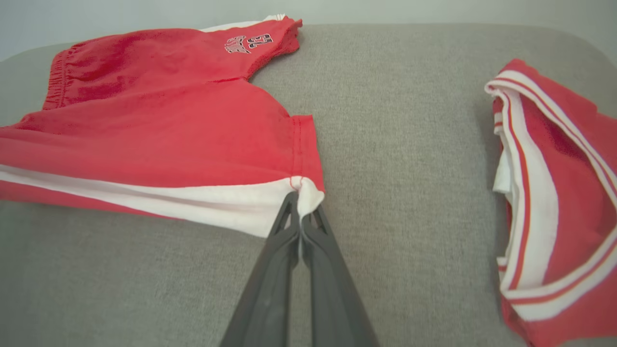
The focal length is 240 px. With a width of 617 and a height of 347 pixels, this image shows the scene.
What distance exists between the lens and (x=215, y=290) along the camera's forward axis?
16.5 cm

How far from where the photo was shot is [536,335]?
0.386 feet

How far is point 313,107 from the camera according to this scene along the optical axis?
228 millimetres

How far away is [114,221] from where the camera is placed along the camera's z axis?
19.4 cm

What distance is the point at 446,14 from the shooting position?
1.400ft

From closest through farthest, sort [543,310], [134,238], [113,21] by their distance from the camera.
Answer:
[543,310] → [134,238] → [113,21]

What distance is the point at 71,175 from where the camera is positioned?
0.181 metres

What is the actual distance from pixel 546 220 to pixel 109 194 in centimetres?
30.2

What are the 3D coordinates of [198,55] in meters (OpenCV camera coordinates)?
(-0.127, -0.158, 0.270)

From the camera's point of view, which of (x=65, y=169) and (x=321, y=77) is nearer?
(x=65, y=169)

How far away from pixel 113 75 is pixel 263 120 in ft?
0.696

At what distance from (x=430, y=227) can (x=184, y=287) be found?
0.181 metres

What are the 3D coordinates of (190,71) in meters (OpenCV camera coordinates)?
(-0.134, -0.136, 0.264)

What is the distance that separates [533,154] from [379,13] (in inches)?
17.07

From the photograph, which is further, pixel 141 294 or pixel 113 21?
pixel 113 21

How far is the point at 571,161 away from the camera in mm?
150

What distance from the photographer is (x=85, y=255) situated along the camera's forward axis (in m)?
0.186

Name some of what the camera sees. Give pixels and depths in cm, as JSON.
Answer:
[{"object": "garment", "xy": [169, 135], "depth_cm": 21.2}, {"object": "red jersey", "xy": [554, 207], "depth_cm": 13.8}]
